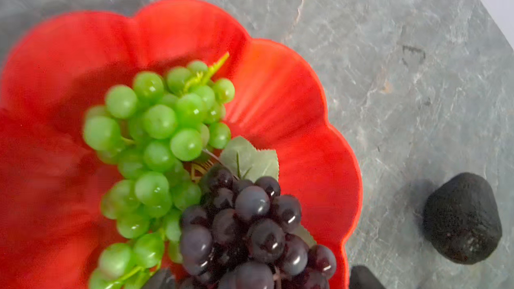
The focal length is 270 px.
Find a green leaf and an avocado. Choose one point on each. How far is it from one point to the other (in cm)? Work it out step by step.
Green leaf: at (250, 163), depth ≈ 18.8 cm
Avocado: at (462, 223), depth ≈ 24.7 cm
Offset in the image plane ≈ 20.1 cm
Depth offset = 24.7 − 18.8 = 5.9 cm
Total distance = √(offset in the image plane² + depth offset²) = √(20.1² + 5.9²) = 20.9 cm
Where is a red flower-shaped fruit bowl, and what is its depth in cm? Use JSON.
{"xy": [12, 232], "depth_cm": 15.0}
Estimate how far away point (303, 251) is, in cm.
13.6
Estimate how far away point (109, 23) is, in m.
0.181
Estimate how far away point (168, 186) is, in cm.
16.3
